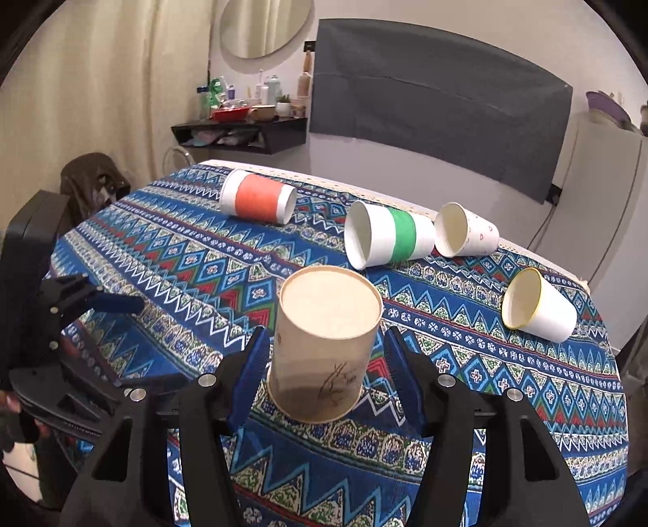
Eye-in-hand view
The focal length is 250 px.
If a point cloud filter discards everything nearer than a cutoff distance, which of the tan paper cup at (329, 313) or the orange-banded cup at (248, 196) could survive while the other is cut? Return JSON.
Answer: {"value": "the orange-banded cup"}
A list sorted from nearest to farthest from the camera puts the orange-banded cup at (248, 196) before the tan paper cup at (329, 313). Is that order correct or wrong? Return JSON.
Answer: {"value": "wrong"}
